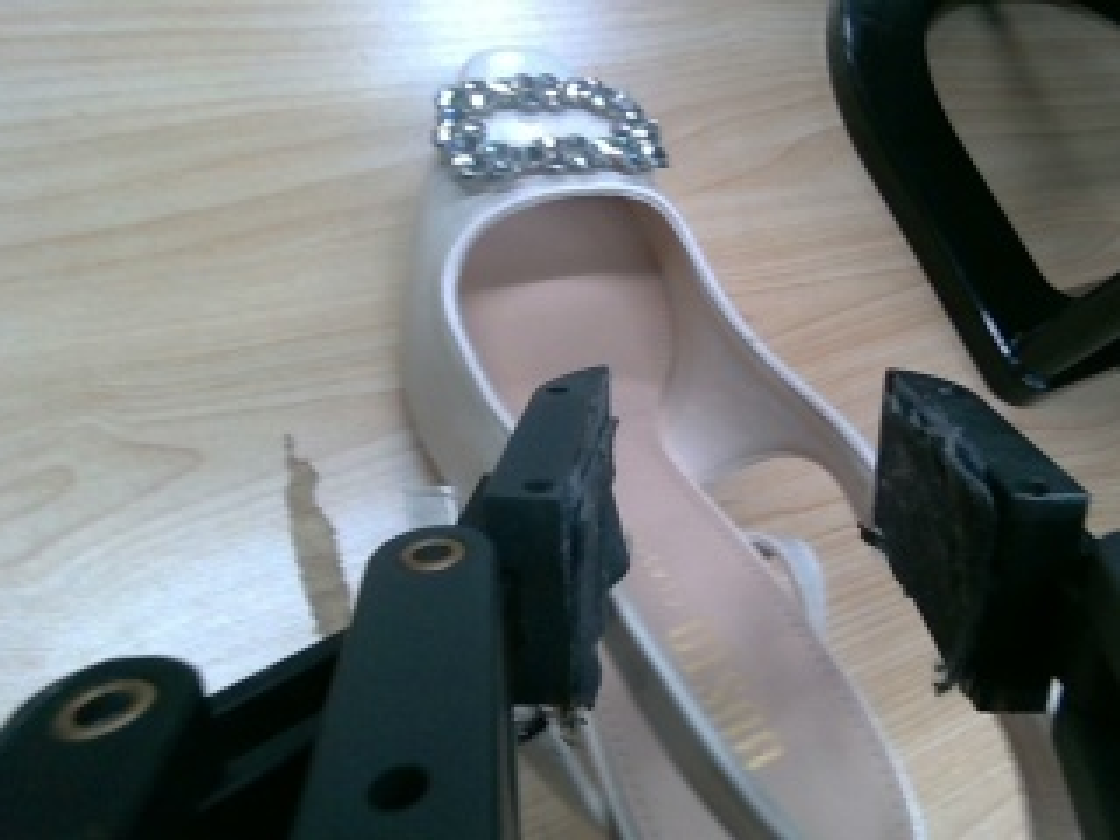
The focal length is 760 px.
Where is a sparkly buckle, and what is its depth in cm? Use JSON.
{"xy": [488, 162], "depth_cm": 18.3}
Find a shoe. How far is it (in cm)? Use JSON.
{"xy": [565, 285], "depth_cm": 20.8}
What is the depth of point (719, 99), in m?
0.275
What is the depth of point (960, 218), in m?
0.272
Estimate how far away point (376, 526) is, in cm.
18.3
